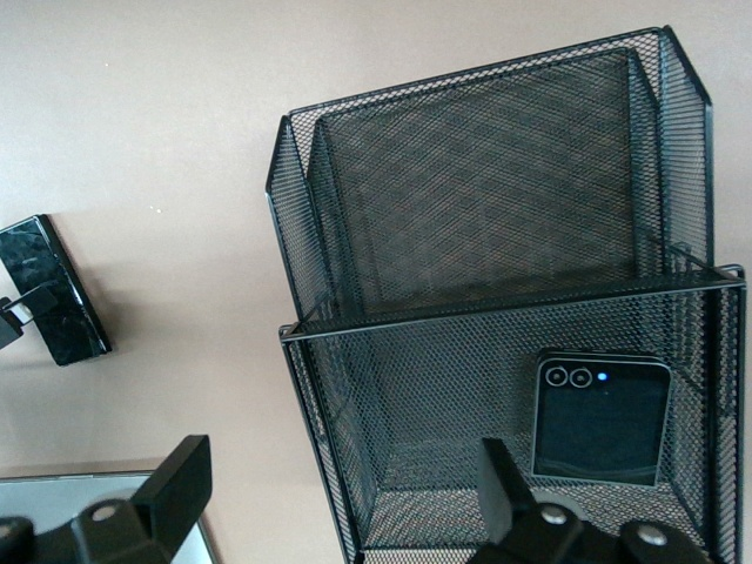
Would a 4.4 cm slot accommodate the small black flip phone widthwise?
=> No.
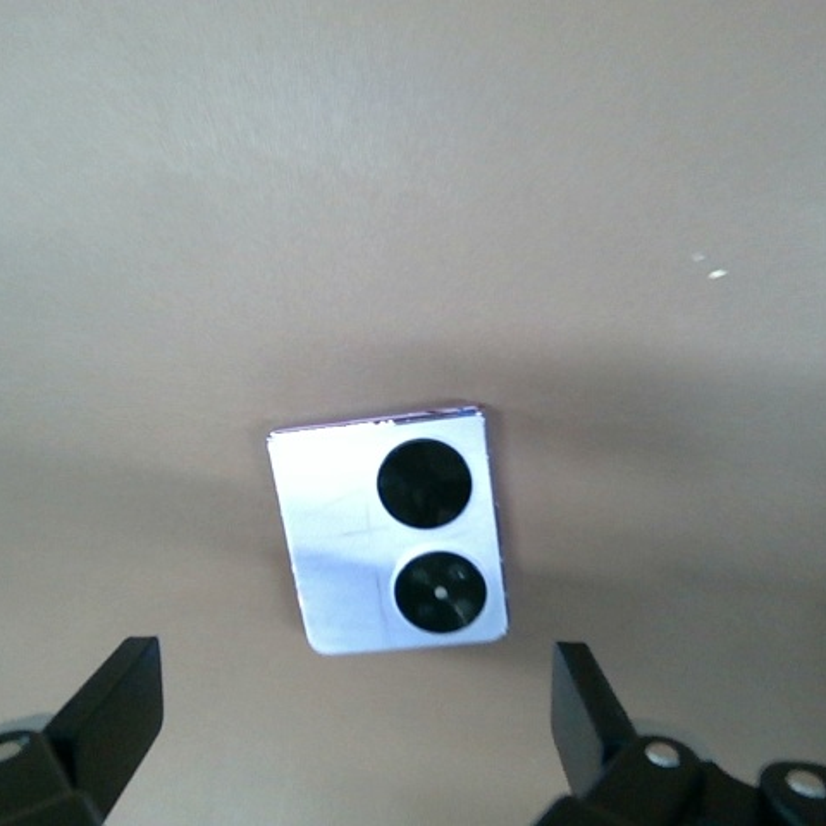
Would a 4 cm slot accommodate the lavender-white flip phone widthwise?
=> No.
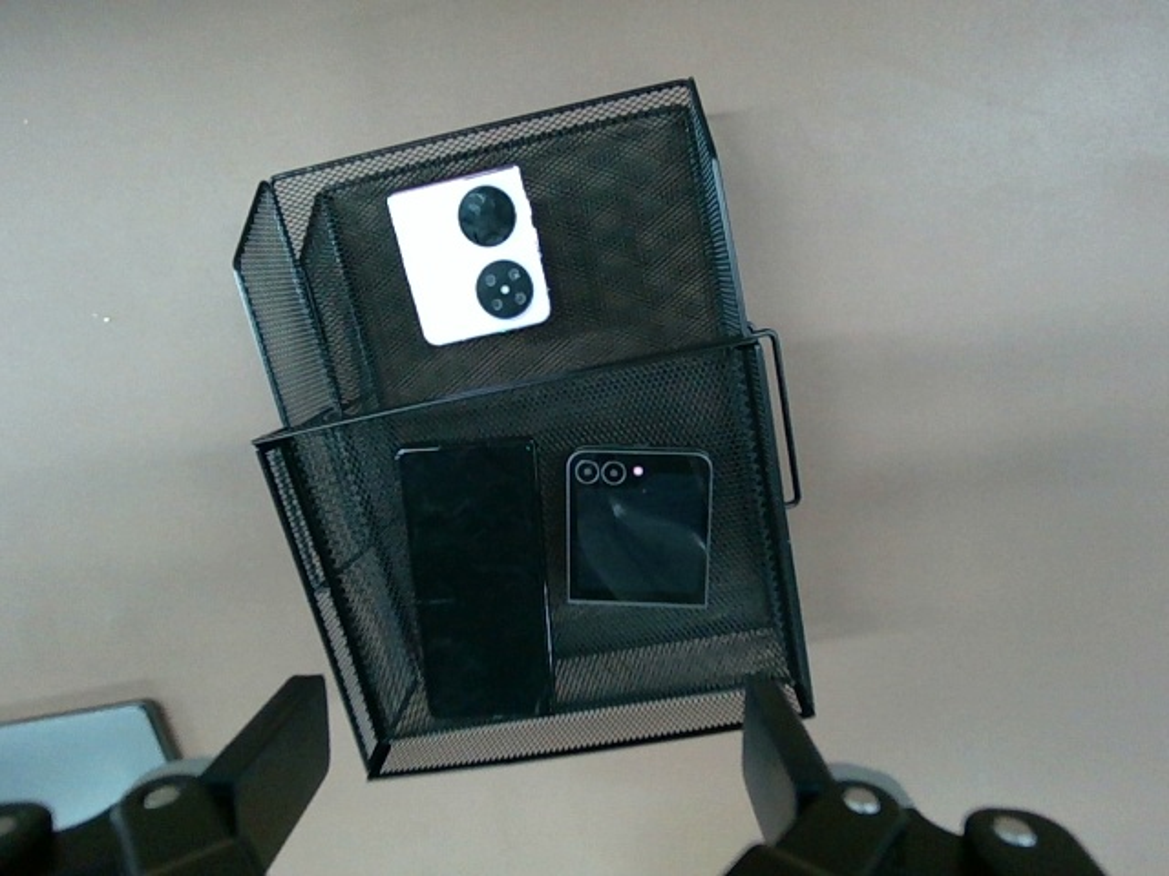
Would a 10 cm slot accommodate the longer black slab phone at pixel x=475, y=579 widthwise?
=> Yes.
